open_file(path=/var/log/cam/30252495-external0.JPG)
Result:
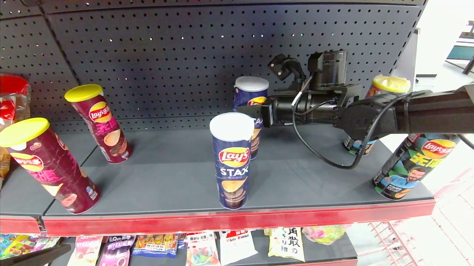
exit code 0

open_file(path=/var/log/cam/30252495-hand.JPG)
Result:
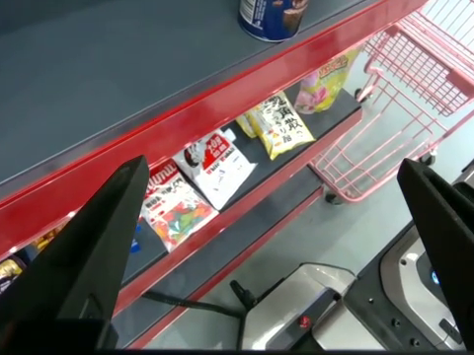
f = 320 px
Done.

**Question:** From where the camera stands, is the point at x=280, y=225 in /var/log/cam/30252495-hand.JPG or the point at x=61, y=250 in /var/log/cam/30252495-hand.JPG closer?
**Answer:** the point at x=61, y=250 in /var/log/cam/30252495-hand.JPG

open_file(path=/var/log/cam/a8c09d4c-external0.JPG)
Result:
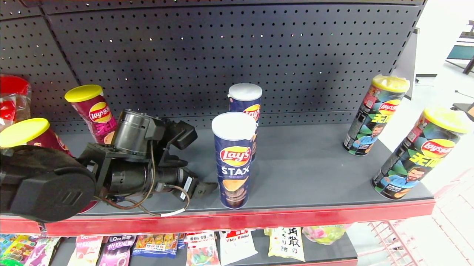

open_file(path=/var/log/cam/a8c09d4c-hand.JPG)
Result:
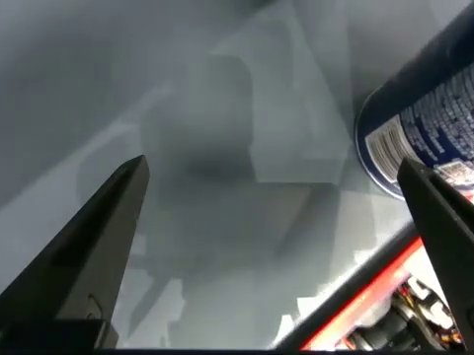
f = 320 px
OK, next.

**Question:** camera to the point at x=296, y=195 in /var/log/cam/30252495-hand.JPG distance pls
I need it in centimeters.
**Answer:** approximately 118.4 cm

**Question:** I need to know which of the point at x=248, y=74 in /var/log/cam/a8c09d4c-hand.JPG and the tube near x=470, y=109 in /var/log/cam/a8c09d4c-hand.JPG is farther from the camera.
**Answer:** the point at x=248, y=74 in /var/log/cam/a8c09d4c-hand.JPG

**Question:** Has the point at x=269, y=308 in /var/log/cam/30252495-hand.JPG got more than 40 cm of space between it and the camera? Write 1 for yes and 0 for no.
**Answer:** 1

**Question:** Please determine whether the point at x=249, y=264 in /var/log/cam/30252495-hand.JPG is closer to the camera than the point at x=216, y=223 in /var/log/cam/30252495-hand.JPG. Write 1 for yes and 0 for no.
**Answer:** 0

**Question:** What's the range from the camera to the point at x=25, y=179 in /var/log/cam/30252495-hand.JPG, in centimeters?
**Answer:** approximately 22.6 cm

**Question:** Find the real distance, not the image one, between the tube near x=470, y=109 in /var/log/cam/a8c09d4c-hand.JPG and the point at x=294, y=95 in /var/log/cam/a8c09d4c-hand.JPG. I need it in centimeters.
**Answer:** approximately 8.6 cm

